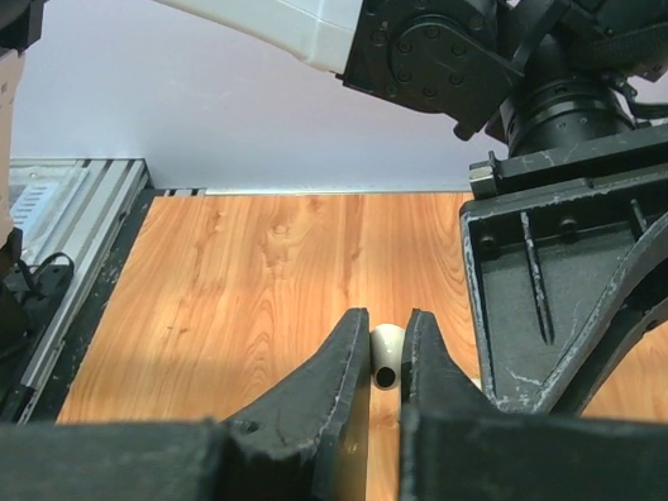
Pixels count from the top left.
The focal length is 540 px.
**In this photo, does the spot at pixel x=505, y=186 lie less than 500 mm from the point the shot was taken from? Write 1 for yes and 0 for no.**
1

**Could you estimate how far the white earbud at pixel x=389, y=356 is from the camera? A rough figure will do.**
106 mm

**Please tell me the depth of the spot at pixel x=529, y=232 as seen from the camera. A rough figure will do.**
188 mm

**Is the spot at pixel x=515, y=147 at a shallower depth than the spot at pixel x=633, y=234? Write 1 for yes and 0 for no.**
0

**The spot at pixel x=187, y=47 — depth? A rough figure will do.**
677 mm

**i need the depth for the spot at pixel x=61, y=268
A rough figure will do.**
631 mm

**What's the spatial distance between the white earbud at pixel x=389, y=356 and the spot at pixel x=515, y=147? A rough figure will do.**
164 mm

